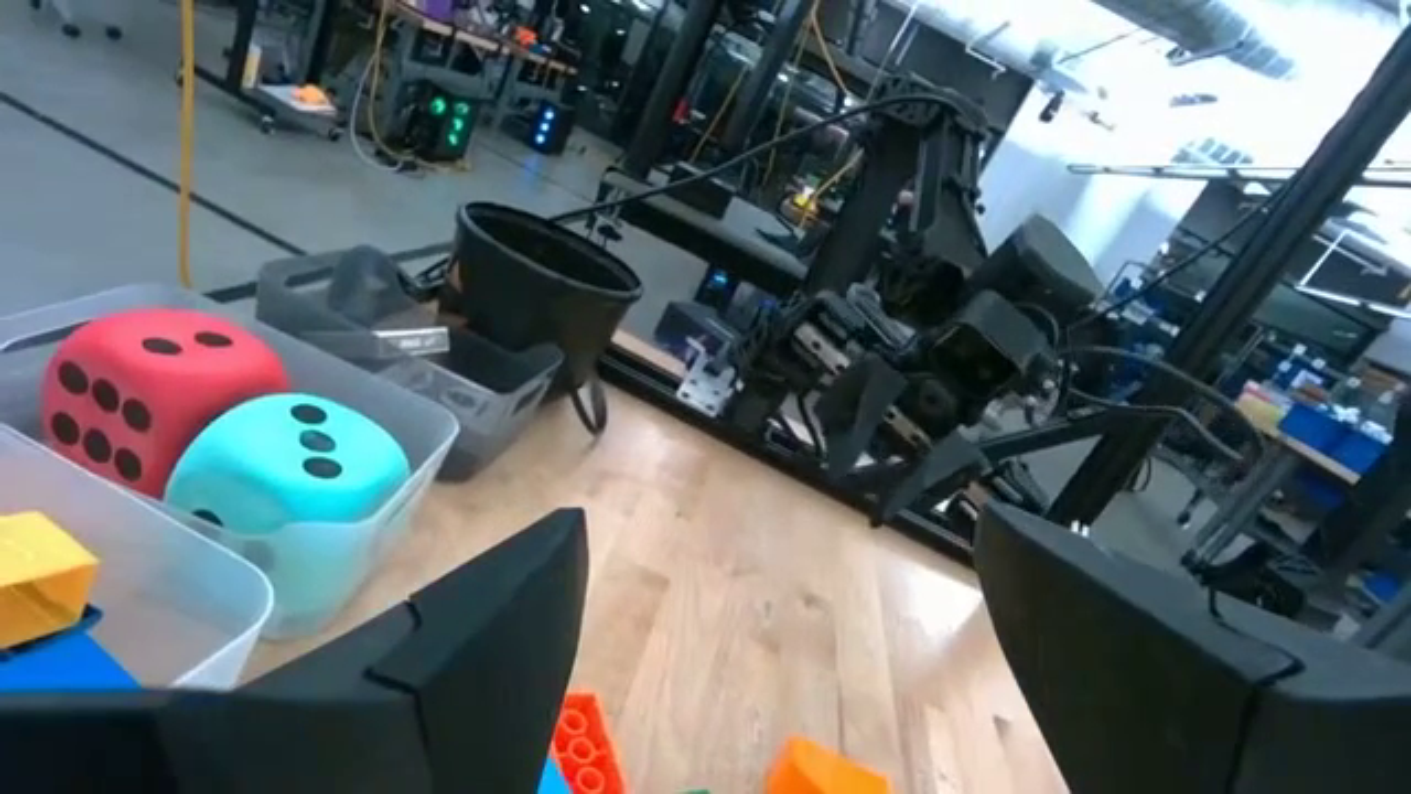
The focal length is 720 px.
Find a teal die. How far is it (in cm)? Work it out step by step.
Pixel: (292, 470)
Edge pixels: (232, 411), (364, 573)
Size in pixels = sqrt((364 - 232)^2 + (573 - 411)^2) = 209 px
Real size: about 9.8 cm
Depth = focal length * real size / size in pixels = 720 * 9.8 / 209 = 33.8 cm
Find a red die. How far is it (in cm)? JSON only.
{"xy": [155, 367], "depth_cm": 34.0}
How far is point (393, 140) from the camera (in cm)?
406.8
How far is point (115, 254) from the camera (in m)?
2.065
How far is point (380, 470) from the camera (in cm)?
35.2
